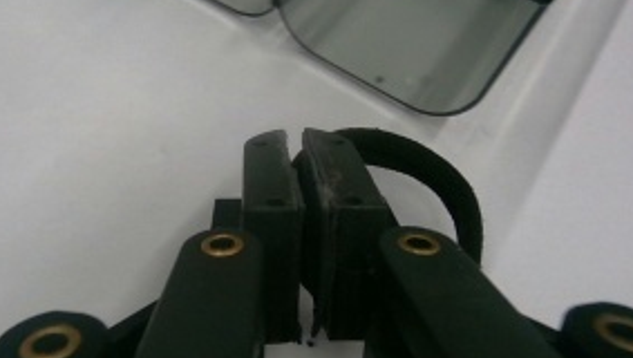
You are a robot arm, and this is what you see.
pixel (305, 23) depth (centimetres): 15.0
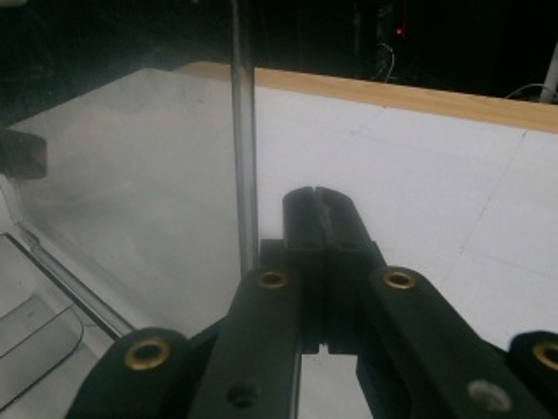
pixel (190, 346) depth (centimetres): 6.0
